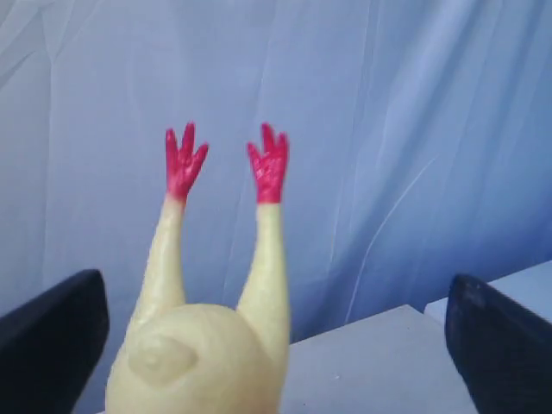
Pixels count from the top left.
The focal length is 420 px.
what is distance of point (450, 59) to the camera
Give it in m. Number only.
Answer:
0.736
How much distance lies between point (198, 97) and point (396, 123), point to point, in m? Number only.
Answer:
0.370
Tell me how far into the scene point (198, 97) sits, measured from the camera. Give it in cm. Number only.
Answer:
51.0
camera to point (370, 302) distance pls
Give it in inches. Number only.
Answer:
35.1
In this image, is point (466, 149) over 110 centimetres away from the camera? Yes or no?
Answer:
No
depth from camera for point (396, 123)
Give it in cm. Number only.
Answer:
72.7
